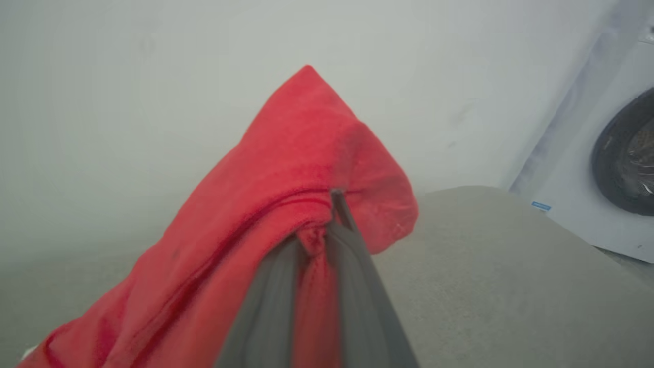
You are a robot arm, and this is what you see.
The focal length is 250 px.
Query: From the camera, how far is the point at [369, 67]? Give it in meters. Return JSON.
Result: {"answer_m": 0.512}
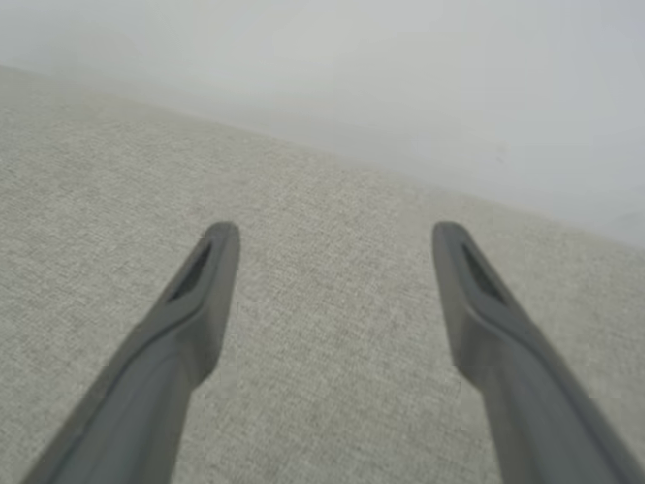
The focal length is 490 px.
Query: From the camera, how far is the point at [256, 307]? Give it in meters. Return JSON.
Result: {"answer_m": 0.208}
